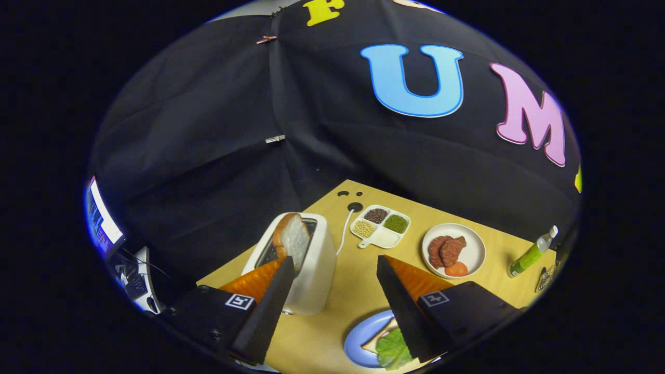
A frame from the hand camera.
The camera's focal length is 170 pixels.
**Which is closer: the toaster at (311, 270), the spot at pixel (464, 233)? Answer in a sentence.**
From the camera's viewpoint, the closer of the toaster at (311, 270) and the spot at pixel (464, 233) is the toaster at (311, 270).

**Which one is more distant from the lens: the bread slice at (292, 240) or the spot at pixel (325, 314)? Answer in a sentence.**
Of the bread slice at (292, 240) and the spot at pixel (325, 314), the more distant from the viewpoint is the spot at pixel (325, 314).

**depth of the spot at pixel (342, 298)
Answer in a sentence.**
In this image, the depth of the spot at pixel (342, 298) is roughly 31.7 centimetres.

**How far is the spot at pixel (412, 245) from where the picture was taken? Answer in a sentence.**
The depth of the spot at pixel (412, 245) is 42.1 centimetres.

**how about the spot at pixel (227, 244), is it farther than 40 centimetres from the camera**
Yes

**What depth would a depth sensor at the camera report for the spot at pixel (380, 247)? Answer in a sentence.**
Along the camera's viewing axis, the spot at pixel (380, 247) is 43.4 centimetres out.

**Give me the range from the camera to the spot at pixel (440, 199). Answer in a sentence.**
Measured from the camera, the spot at pixel (440, 199) is 56.7 centimetres away.

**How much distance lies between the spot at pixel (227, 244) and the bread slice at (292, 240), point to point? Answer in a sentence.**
The bread slice at (292, 240) lies at a distance from the spot at pixel (227, 244) of about 79.7 centimetres.

